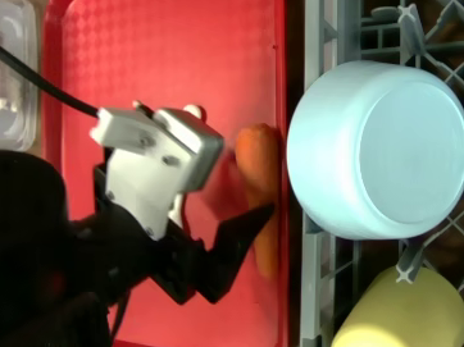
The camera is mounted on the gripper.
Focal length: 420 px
- What distance lies between the red tray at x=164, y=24 and the tips of the gripper? Report lengths in inches.
= 16
- how far do I still have to push forward to be even with the smooth yellow cup
Report lengths in inches.
= 4
- What move in the plane at right angles to the fingers makes the tool tip face the smooth yellow cup head-on? Report lengths in inches. Positive means right and up.
= 2, -4
- What distance along the pointing axis separates the jaws from the orange carrot? Report lengths in inches.
= 10
- Would the gripper have to move left or right to meet the orange carrot?
= left
